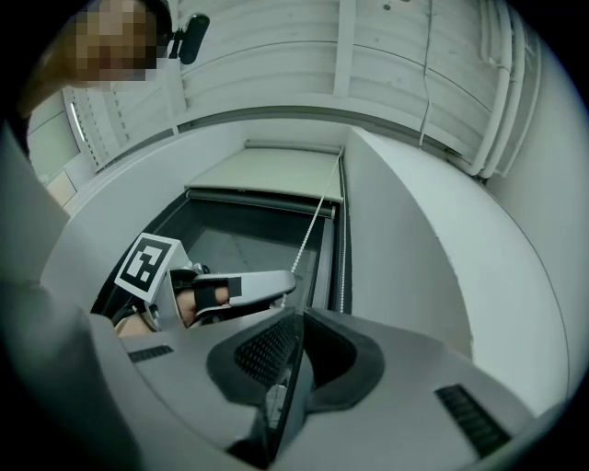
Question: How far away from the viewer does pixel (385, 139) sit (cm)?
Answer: Approximately 86.8 cm.

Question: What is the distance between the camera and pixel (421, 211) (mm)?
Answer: It's about 112 mm away.

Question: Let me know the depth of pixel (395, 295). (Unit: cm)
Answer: 13.2 cm or so.

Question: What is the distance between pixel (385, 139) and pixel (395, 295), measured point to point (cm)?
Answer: Best guess: 128.0 cm.

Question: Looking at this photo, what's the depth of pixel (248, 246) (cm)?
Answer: Close to 42.1 cm.

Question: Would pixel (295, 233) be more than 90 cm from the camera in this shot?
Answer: no

